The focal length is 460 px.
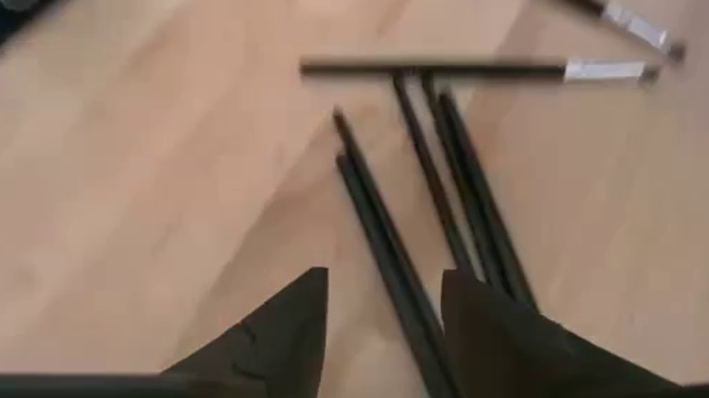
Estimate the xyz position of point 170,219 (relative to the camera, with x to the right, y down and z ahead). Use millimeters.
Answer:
(-65, 7, 160)

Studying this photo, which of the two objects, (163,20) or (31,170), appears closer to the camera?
(31,170)

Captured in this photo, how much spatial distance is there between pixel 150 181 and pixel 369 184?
0.080 m

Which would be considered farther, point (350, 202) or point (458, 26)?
point (458, 26)

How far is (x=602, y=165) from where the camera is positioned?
0.537 feet

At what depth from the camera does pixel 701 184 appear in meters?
0.159

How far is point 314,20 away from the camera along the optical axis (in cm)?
20.3

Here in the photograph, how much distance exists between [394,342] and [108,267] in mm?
98

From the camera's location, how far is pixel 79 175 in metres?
0.170

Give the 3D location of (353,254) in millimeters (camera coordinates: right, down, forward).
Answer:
(0, 19, 151)

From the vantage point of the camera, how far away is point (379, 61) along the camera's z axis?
7.47 inches

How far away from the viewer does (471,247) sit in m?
0.151

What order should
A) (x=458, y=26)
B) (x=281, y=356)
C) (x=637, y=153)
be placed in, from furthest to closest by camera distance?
(x=458, y=26) → (x=637, y=153) → (x=281, y=356)

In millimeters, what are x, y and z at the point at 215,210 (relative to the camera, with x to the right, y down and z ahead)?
(-49, 4, 161)

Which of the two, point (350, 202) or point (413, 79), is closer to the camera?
point (350, 202)

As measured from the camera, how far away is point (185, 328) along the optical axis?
14.2 centimetres

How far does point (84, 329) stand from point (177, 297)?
3.0cm

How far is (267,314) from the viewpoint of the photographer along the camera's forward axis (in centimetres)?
7.7

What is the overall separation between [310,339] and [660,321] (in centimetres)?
12.1

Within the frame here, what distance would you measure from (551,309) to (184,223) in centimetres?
12.4

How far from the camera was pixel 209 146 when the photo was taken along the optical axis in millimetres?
174

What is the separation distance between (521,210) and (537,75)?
0.202 ft

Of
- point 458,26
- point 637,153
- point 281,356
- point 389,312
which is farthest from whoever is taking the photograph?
point 458,26
